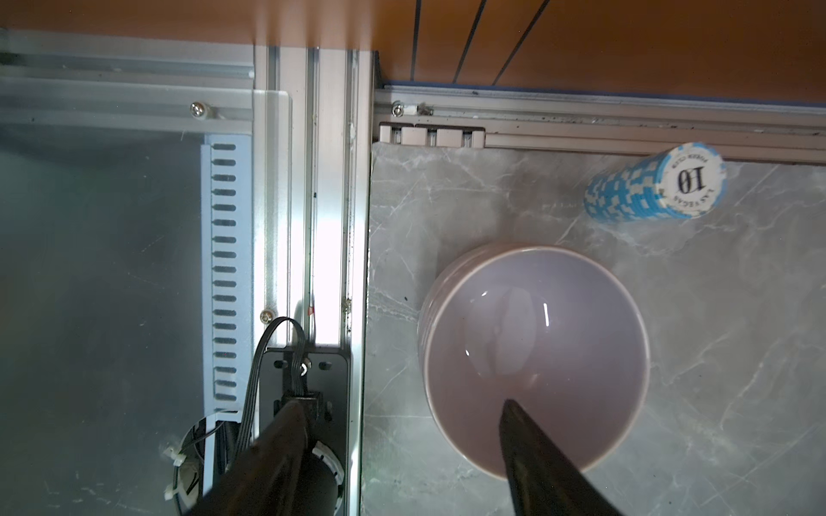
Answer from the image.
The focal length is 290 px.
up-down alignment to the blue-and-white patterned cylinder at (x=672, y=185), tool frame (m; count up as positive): 0.05
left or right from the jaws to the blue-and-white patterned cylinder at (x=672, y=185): right
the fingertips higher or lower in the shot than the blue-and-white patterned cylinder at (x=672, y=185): lower
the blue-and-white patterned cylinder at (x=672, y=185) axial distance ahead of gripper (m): 0.10
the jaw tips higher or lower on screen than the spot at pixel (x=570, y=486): higher
